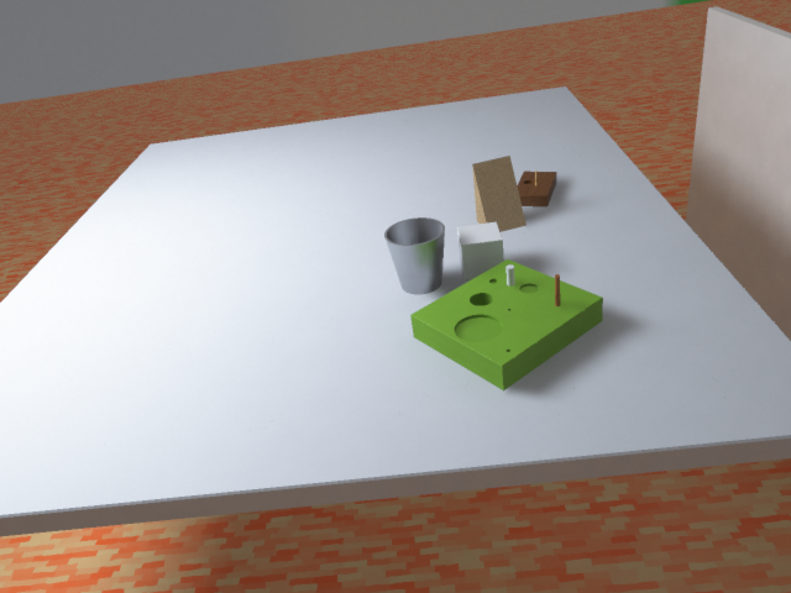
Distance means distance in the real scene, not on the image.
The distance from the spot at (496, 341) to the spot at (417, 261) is 7 in.
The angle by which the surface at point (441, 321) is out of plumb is 90°.
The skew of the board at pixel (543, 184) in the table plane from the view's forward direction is 25°.
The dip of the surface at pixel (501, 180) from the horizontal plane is 61°.
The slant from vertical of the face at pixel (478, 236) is 89°.
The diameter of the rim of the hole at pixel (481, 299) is 1 in.
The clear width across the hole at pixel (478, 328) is 2 in.
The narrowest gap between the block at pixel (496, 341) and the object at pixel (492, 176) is 5 in.
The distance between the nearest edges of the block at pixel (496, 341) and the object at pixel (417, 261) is 2 in.
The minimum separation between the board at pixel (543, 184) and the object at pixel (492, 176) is 1 in.
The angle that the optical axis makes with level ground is 32°.
